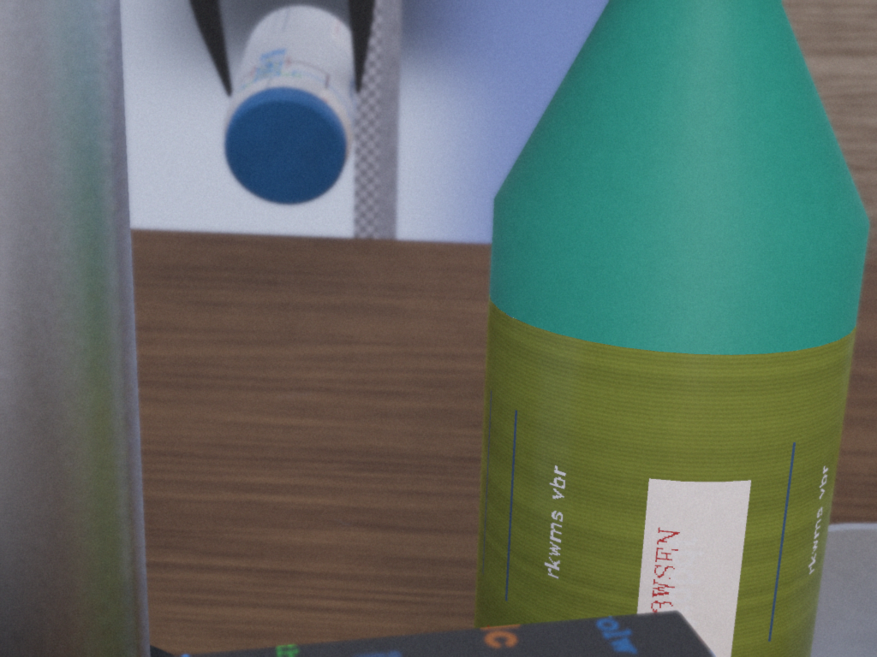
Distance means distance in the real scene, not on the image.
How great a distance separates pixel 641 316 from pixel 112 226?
0.07 m

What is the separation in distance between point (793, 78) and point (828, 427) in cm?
5.3

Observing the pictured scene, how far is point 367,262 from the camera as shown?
640 mm

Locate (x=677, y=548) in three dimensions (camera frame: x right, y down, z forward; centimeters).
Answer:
(3.6, 3.3, 16.8)

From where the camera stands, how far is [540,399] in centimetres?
17.2

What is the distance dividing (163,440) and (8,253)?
0.25 meters

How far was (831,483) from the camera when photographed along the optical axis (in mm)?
181

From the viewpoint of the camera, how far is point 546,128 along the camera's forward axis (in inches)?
6.86

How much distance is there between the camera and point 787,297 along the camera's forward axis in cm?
16.0

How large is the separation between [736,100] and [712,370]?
3.8 cm

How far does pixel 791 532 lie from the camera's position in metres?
0.17

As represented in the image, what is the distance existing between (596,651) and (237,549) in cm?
23.0

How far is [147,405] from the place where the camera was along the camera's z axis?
40.7 cm

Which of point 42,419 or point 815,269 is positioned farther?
point 815,269

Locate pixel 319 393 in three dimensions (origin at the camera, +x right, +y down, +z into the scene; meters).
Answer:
(-0.045, 0.024, 0.426)

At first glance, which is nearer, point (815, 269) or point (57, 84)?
point (57, 84)

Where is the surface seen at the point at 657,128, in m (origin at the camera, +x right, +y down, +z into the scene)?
(0.031, -0.028, 0.160)

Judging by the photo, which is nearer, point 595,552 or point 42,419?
point 42,419

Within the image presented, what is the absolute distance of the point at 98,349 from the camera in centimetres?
14.2

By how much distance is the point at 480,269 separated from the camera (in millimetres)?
632

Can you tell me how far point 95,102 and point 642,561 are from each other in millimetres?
101
